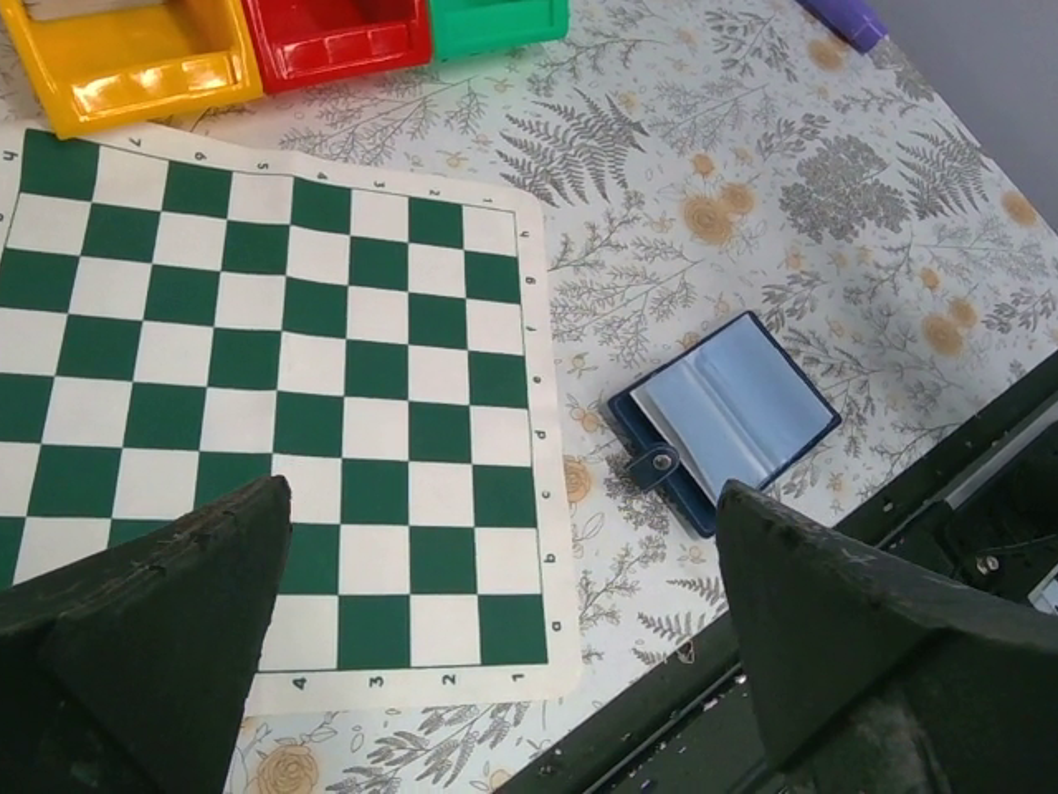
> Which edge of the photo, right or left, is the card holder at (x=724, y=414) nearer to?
right
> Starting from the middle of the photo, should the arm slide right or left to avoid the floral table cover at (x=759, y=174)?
left
